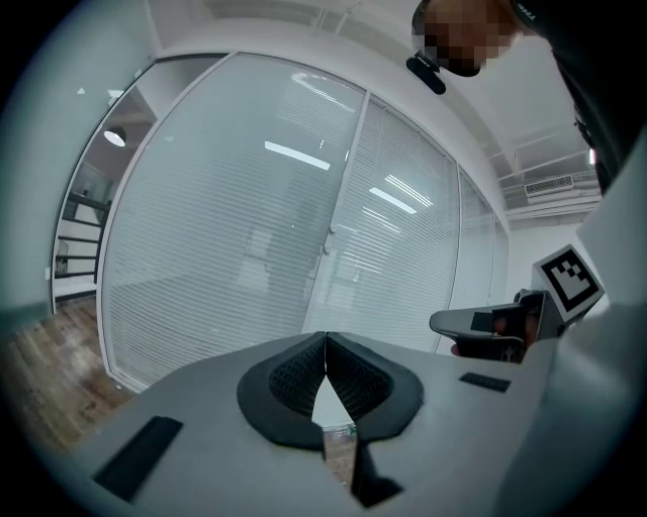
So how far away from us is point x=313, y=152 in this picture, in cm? ~69.3 cm
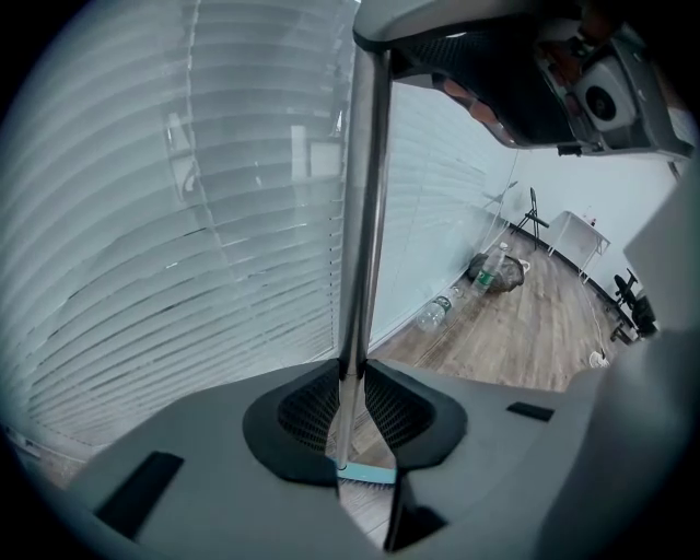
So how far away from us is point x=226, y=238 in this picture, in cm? ~15.3 cm
